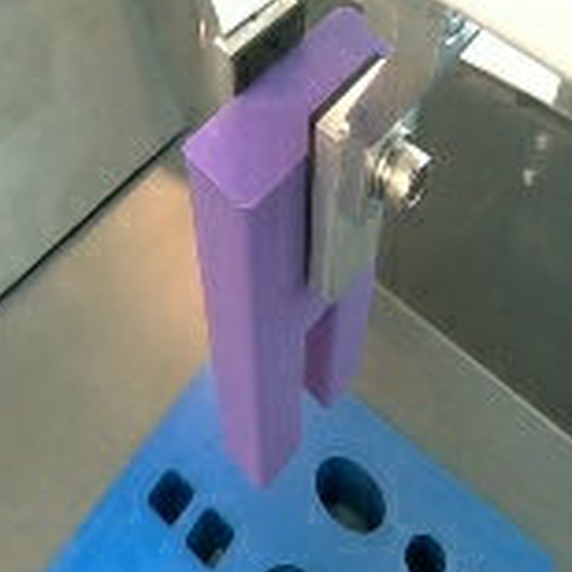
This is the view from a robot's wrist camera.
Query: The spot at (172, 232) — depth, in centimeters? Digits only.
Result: 52
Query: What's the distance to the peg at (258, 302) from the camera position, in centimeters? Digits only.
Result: 14
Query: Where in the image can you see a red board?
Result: red board not visible
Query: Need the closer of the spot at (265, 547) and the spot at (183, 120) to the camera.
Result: spot at (265, 547)
